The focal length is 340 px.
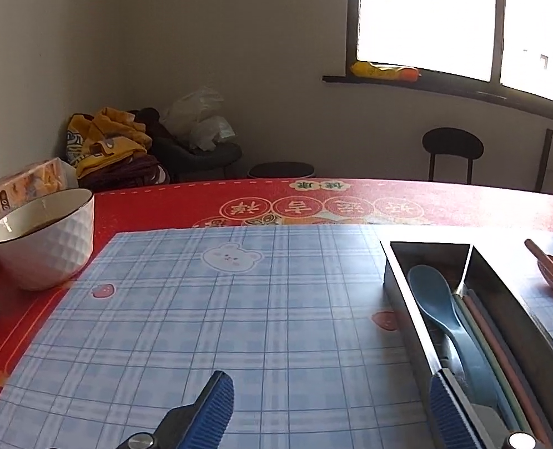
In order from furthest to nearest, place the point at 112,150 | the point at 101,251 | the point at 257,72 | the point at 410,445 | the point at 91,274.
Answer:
the point at 257,72
the point at 112,150
the point at 101,251
the point at 91,274
the point at 410,445

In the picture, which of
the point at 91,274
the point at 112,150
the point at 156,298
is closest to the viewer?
the point at 156,298

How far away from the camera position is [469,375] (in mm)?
169

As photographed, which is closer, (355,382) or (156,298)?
(355,382)

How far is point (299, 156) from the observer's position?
4.232 ft

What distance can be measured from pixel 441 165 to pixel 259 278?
1.182 meters

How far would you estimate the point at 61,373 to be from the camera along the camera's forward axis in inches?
8.11

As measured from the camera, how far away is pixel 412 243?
11.17 inches

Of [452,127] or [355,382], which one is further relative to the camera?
[452,127]

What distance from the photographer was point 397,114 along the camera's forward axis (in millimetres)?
1215

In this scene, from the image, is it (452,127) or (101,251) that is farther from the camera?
(452,127)

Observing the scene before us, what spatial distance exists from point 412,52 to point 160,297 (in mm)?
1414

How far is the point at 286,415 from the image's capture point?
0.574 ft

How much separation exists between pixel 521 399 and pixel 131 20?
1.521 meters

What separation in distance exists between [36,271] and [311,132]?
3.621 feet

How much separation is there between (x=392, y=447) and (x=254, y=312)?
6.00 inches

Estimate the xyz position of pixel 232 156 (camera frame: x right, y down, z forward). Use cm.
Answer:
(-14.7, -22.8, 111.8)

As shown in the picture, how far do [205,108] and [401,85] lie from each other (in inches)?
28.23

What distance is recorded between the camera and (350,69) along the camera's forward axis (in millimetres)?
1188

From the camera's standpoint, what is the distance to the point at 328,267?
326 millimetres

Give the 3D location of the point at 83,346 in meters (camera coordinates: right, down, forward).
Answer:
(-0.162, 0.089, 0.235)

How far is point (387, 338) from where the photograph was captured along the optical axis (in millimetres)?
229

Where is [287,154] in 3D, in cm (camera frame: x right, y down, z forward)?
(3.8, -26.9, 128.8)
